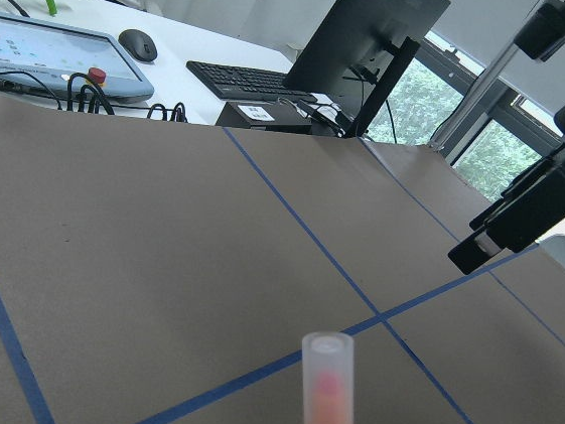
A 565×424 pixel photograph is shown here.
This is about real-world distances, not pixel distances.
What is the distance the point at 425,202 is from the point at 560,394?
1.452 ft

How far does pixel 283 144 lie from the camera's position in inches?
33.14

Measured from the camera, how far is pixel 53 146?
1.709ft

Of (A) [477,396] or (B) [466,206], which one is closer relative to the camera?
(A) [477,396]

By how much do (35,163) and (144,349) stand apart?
237mm

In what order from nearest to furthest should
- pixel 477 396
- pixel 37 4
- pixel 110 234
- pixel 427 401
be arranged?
pixel 110 234, pixel 427 401, pixel 477 396, pixel 37 4

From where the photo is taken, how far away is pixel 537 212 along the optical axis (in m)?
0.307

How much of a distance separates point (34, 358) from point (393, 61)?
101.9 centimetres

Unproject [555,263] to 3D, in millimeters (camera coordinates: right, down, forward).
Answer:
(677, 127, 1139)

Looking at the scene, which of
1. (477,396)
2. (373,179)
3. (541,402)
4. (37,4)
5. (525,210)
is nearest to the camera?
(525,210)

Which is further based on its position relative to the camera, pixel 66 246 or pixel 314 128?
pixel 314 128

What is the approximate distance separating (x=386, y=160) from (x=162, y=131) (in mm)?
574

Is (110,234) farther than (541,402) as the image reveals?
No

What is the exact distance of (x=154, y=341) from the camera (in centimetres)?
39.8

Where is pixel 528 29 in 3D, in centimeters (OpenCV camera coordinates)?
(17.2, -12.8, 32.2)

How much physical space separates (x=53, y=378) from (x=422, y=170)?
3.260 feet

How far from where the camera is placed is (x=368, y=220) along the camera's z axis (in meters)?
0.787

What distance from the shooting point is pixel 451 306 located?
0.707m

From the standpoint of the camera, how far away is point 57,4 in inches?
41.33

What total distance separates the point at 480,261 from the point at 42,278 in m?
0.348

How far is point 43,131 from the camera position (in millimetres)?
532

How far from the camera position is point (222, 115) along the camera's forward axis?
38.21 inches

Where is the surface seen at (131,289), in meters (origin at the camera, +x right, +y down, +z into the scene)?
(-0.137, 0.070, 0.428)
